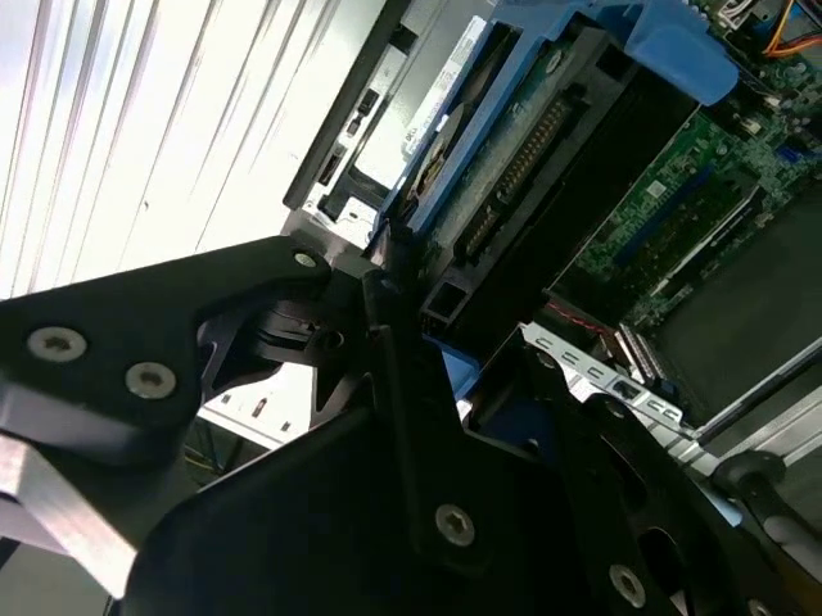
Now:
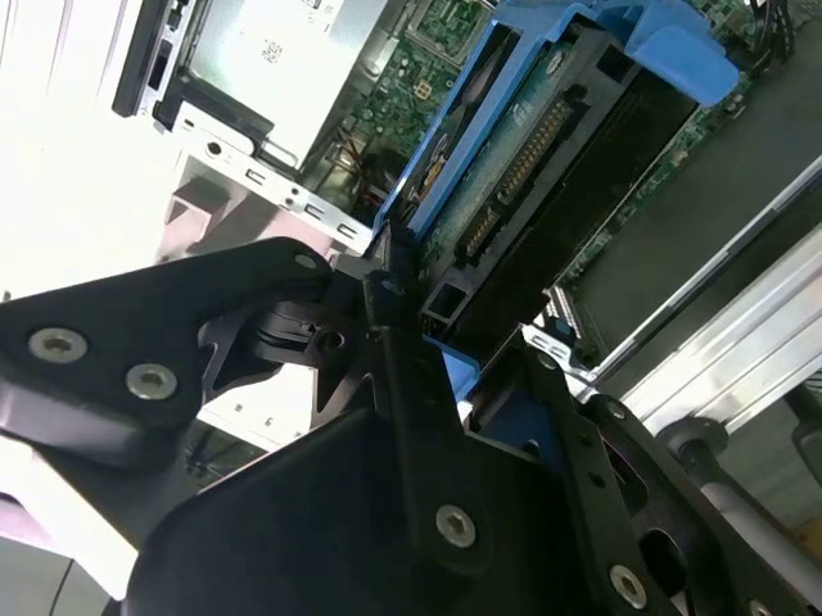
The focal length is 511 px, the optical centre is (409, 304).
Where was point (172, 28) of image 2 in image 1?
[346, 132]
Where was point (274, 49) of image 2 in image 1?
hidden
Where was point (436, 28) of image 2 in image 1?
hidden
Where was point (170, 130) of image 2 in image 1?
[330, 219]
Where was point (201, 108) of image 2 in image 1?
[362, 200]
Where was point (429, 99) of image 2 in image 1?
hidden
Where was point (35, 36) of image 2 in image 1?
[150, 102]
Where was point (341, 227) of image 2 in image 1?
hidden
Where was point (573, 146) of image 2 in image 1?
moved
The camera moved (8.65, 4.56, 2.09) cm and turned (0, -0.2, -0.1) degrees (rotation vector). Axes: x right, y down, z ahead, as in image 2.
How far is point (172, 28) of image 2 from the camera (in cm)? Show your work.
Match in image 1: (346, 132)
Lens distortion: small
With the camera's turn undone = (346, 132) rotated by (0, 0.2, 0.1) degrees = (348, 132)
Shift in x = 348 - 172 = 176 px
Pixels from centre = 348 - 409 = -61 px
Depth = (focal length × move right - pixels from centre × move ahead) / shift = (511 × 8.65 - (-61) × 2.09) / 176 = (4420.15 - (-127.49)) / 176 = 4547.64 / 176 = 25.8 cm
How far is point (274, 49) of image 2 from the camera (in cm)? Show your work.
Match in image 1: hidden, so can't triangulate
Estimated depth ≈ 26.6 cm
